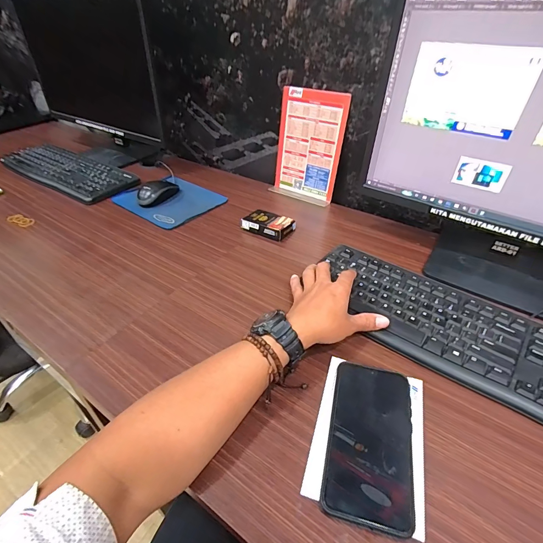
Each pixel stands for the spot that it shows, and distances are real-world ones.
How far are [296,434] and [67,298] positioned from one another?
15.64 inches

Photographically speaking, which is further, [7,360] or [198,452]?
[7,360]

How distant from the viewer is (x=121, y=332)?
0.44 m

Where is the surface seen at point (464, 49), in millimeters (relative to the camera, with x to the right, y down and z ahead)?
(245, -282, 445)

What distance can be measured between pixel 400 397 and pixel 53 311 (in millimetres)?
481

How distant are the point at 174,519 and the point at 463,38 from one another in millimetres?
820

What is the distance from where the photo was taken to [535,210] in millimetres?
475

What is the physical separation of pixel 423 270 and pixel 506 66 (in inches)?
11.21

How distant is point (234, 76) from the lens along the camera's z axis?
0.78m

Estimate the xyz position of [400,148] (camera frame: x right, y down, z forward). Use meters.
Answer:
(0.205, -0.195, 0.543)

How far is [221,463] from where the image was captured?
313 millimetres

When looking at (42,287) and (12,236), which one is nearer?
(42,287)

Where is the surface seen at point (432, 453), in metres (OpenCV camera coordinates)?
(0.161, 0.184, 0.325)

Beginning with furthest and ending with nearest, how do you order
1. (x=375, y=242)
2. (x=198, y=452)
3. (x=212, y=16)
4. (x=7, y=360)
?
(x=7, y=360)
(x=212, y=16)
(x=375, y=242)
(x=198, y=452)

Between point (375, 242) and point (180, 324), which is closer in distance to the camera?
point (180, 324)

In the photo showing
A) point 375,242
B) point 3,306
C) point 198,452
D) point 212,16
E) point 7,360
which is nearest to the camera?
point 198,452

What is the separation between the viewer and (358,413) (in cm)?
34.2

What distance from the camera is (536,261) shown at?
0.56 meters

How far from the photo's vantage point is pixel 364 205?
75.5cm

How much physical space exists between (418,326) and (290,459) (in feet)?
0.78

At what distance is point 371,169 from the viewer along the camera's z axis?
585 millimetres

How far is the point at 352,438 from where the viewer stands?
32.1cm

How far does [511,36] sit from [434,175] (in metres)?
0.18
